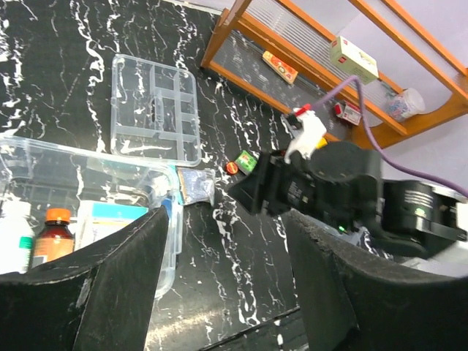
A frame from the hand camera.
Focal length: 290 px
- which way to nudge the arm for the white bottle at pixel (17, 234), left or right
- left
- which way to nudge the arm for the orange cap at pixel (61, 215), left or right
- left
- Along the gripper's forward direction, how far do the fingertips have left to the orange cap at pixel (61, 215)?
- around 11.9 centimetres
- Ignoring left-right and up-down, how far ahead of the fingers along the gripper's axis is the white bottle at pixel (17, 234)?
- around 8.3 centimetres
